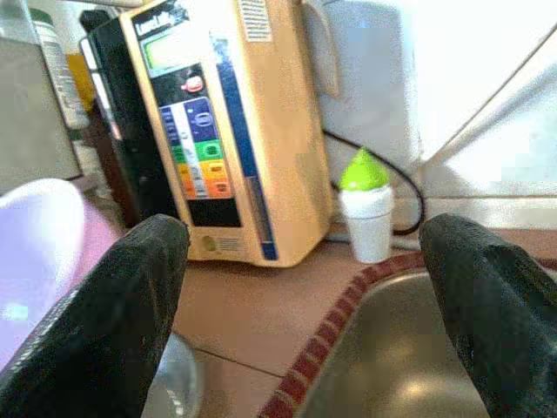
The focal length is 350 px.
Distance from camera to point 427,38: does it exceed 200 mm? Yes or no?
yes
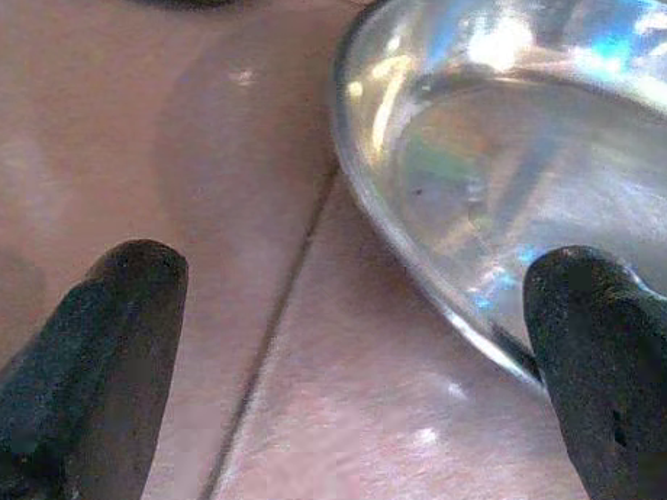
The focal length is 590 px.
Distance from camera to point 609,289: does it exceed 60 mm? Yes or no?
yes
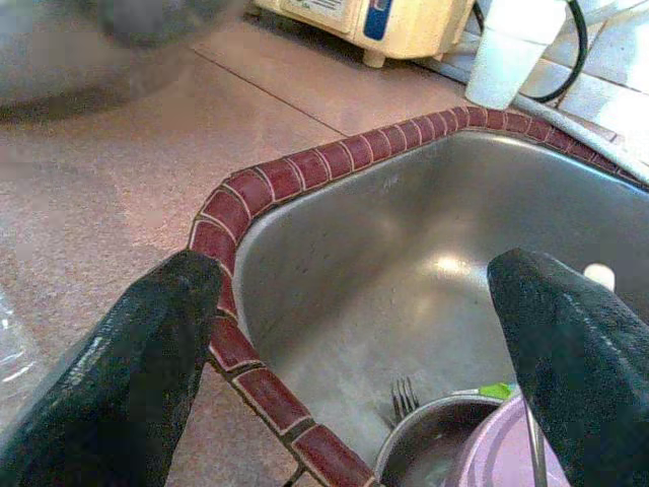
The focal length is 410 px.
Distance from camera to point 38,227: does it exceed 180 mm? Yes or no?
no
